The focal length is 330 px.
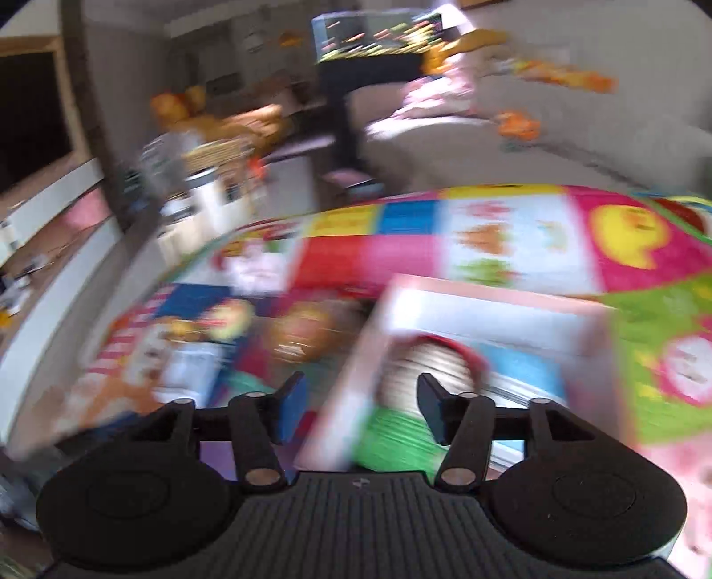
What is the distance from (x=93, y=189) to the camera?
1.83 meters

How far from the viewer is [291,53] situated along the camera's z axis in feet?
13.68

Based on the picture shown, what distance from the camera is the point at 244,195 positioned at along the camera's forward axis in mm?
854

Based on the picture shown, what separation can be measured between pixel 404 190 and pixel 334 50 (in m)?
1.46

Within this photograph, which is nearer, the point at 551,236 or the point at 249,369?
the point at 249,369

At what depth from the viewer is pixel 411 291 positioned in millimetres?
275

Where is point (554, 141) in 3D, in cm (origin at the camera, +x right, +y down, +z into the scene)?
(79.0, -64.8, 106.9)

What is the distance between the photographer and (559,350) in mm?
264

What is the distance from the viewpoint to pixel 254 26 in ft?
12.30

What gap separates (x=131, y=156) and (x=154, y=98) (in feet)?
4.21

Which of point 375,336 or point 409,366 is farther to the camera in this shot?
point 375,336

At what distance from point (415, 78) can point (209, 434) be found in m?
2.38

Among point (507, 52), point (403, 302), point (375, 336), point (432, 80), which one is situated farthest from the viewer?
point (432, 80)

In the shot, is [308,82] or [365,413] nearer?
[365,413]

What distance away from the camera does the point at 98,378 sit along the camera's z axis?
0.32 metres

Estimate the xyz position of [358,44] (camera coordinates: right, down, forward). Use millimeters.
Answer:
(-12, -1822, 1849)

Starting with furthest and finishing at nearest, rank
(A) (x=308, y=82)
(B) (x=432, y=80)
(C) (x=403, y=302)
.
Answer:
(A) (x=308, y=82) > (B) (x=432, y=80) > (C) (x=403, y=302)

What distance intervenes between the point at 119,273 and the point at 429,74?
2.42m

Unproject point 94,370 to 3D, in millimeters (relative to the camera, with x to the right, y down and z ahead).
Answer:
(-367, 96, 342)

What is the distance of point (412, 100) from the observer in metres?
1.70

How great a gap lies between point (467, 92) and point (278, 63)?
4268 millimetres

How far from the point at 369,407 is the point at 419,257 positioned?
235 mm

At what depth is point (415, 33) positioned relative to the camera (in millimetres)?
1823
